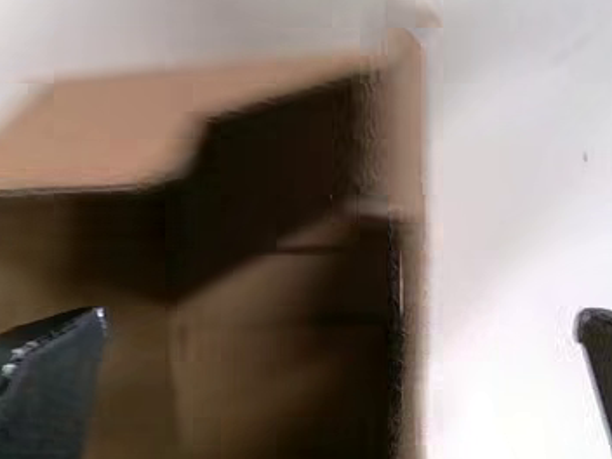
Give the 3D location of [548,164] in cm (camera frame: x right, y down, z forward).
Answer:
(6.6, -1.8, 18.9)

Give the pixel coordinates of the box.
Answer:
[244,435]

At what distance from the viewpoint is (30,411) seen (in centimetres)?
7.0

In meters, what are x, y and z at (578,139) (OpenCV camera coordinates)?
(0.074, -0.024, 0.190)

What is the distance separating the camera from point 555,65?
188 millimetres

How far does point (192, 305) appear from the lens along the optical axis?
184mm

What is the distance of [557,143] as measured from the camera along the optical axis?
0.621ft

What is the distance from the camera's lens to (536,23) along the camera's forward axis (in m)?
0.187

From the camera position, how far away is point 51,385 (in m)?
0.076

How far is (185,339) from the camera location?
7.28 inches

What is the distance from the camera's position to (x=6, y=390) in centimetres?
6.6
